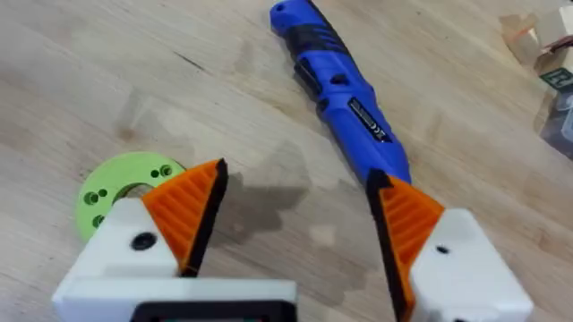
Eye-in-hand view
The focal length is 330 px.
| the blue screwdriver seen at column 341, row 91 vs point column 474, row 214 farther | point column 474, row 214 |
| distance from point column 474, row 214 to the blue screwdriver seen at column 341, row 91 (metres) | 0.193 |
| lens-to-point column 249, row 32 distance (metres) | 0.315 |
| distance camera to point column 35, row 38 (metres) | 0.275 |
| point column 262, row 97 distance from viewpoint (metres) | 0.309 |
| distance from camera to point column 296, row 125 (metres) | 0.312 |
